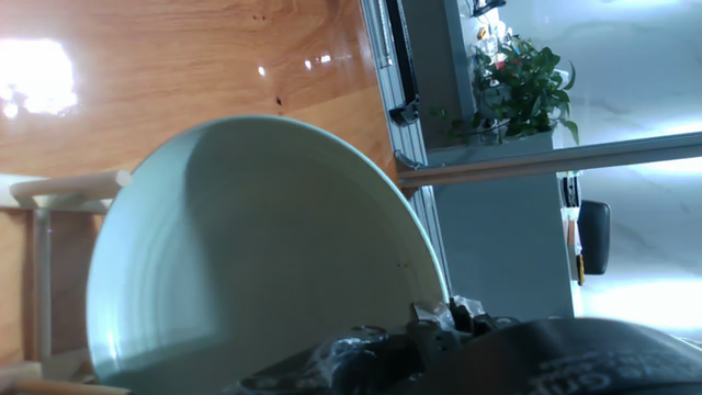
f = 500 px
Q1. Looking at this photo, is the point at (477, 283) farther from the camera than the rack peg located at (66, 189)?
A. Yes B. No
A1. A.

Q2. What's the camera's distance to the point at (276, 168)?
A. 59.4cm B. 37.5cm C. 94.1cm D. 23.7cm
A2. D.

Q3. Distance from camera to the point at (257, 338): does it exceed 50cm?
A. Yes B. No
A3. B.

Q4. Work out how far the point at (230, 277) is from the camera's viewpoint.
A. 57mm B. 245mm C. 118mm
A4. B.

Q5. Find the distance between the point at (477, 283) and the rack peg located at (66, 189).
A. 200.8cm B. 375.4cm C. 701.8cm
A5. A.

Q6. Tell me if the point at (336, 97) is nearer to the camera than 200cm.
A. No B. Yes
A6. B.

